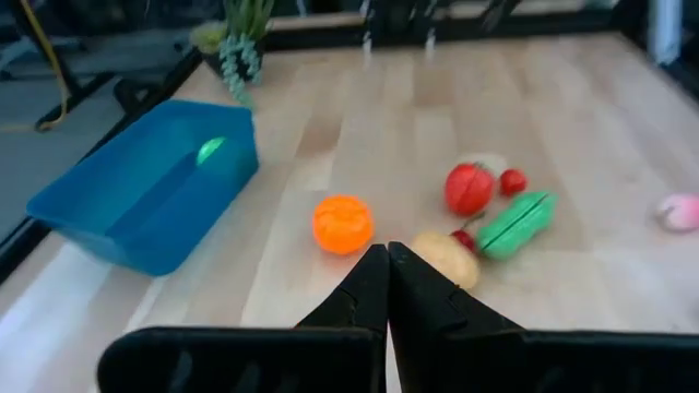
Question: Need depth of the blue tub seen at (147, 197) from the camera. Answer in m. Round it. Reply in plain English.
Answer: 0.39 metres, roughly.

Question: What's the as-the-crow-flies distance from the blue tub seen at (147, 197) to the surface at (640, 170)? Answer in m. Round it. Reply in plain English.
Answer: I get 0.52 metres.

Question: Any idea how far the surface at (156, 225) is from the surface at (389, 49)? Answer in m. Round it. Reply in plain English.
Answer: It comes to 0.48 metres.

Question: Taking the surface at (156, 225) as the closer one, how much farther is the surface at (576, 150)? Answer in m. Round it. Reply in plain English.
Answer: by 0.10 metres

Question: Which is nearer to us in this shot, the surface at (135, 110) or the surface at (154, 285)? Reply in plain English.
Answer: It looks like the surface at (154, 285) is nearer.

